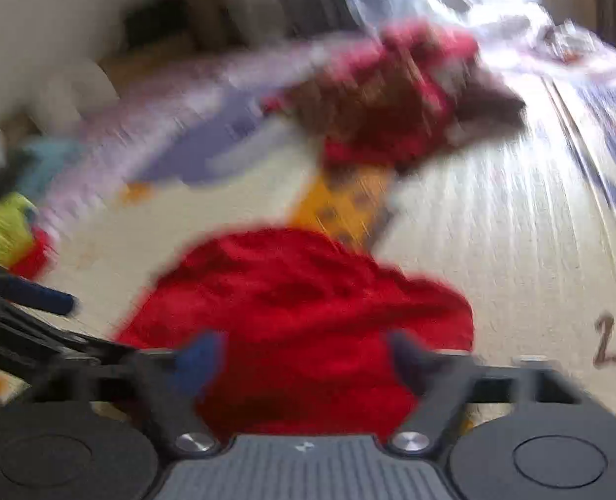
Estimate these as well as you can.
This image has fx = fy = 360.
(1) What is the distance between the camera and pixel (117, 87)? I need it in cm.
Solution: 133.9 cm
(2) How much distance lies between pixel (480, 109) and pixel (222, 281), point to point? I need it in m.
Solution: 0.486 m
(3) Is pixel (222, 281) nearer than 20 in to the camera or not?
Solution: Yes
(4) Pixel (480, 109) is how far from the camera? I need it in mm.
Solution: 508 mm
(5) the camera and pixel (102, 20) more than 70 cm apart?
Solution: Yes
